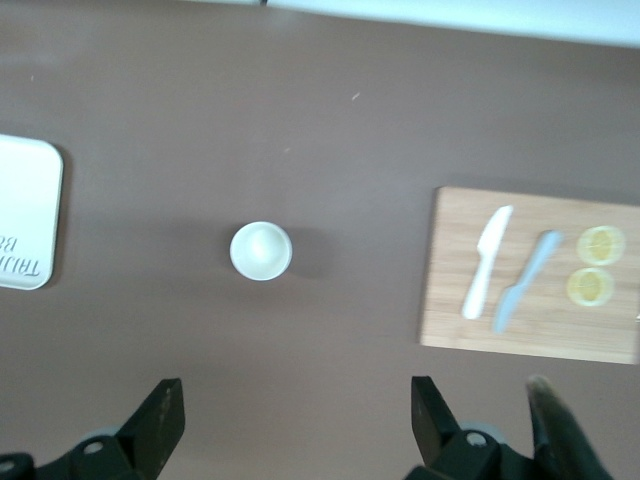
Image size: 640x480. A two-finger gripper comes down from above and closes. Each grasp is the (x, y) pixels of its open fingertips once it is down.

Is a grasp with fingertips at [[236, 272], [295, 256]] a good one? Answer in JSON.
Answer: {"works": true}

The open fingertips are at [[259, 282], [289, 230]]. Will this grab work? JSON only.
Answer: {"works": true}

